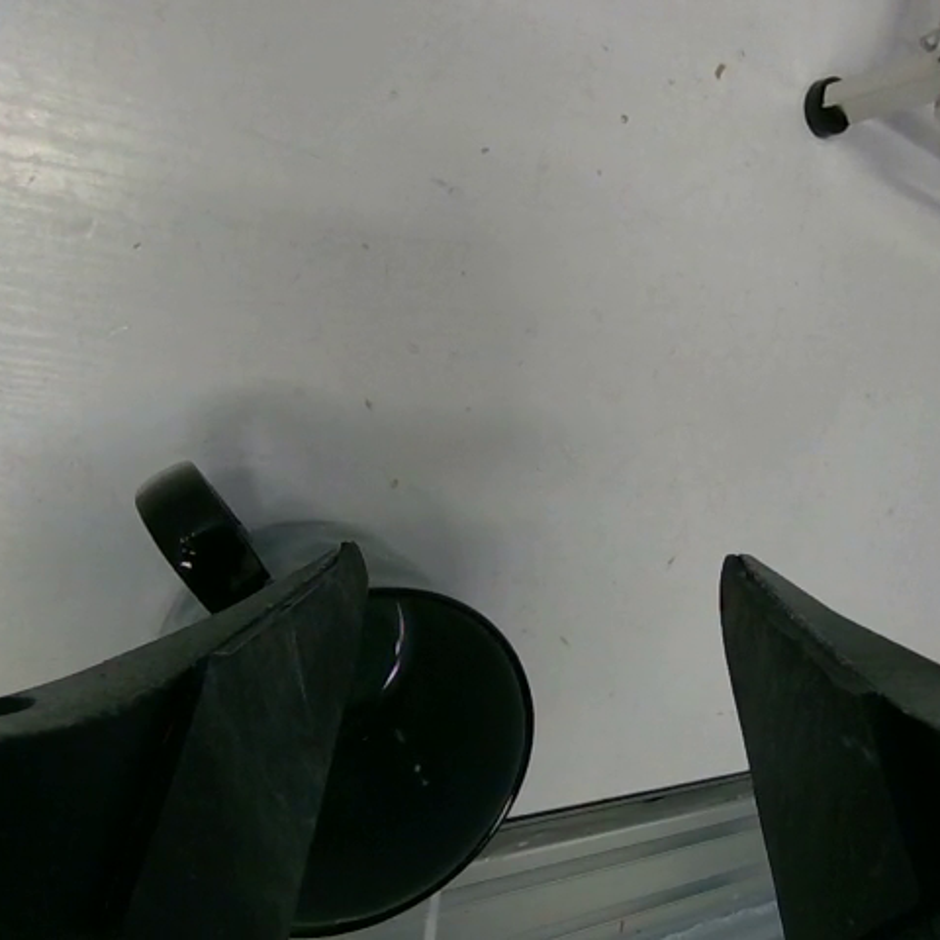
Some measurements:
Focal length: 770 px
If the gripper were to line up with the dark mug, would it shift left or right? left
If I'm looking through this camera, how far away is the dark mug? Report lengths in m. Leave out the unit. 0.21
